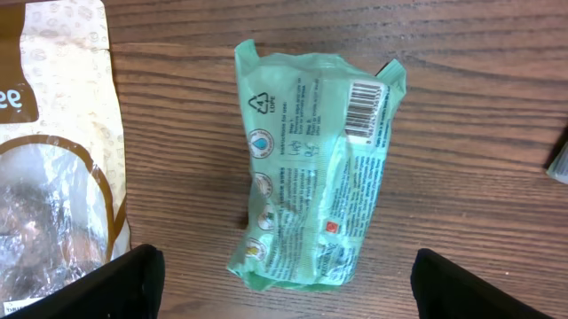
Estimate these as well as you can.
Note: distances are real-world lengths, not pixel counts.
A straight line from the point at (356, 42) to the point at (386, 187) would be 0.08 metres long.
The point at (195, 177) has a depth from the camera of 0.17 metres.
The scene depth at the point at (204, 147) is 0.17 metres.
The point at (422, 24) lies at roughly 0.14 metres from the camera.
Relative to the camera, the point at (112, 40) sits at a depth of 0.16 metres.
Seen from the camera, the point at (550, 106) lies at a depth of 0.14 metres.
